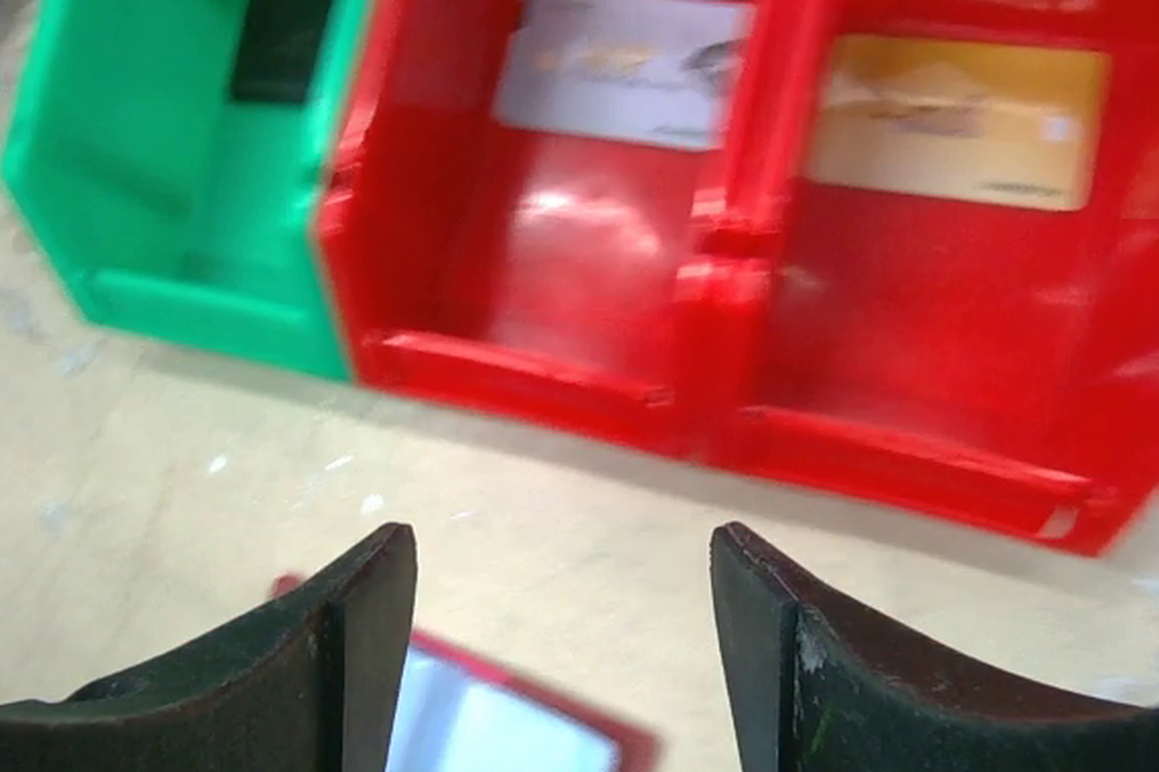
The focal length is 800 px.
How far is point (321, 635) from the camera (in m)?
0.095
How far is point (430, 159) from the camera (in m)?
0.267
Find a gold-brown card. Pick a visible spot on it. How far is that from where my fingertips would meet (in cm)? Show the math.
Where the fingertips would meet: at (562, 541), depth ~ 15.0 cm
Gold-brown card: at (985, 122), depth ~ 26.3 cm
Ahead = object depth - fingertip depth = 26.3 - 15.0 = 11.3 cm
Right of the fingertips ~ 14.1 cm
Down from the fingertips ~ -12.8 cm
Distance = sqrt(ahead**2 + right**2 + down**2) = sqrt(11.3**2 + 14.1**2 + (-12.8)**2) = 22.1 cm
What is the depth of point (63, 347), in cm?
34.5
